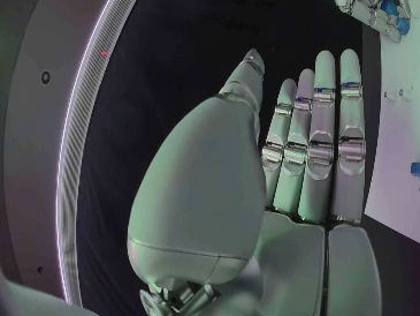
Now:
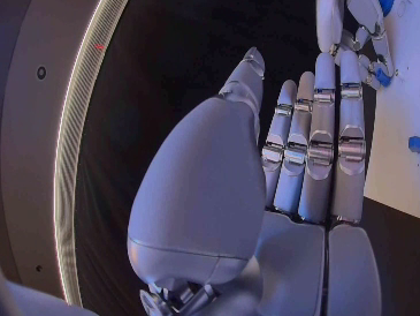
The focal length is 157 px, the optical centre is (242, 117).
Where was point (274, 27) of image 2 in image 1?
[276, 33]
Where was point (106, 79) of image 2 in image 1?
[110, 84]
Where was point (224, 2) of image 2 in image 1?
[227, 9]
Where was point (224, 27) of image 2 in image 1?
[227, 33]
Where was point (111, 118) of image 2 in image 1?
[114, 123]
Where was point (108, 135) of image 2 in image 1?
[112, 140]
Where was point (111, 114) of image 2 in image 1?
[114, 119]
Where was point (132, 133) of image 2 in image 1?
[136, 138]
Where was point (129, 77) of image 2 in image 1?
[133, 83]
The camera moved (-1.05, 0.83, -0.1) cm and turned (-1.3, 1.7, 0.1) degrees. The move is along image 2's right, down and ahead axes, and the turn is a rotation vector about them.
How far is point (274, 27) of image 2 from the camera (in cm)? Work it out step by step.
Same point in image 1: (276, 33)
Lens distortion: too large to triangulate
Depth ~ 62.8 cm
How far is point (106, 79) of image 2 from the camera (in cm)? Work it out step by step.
Same point in image 1: (110, 84)
Lens distortion: too large to triangulate
Depth ~ 88.4 cm
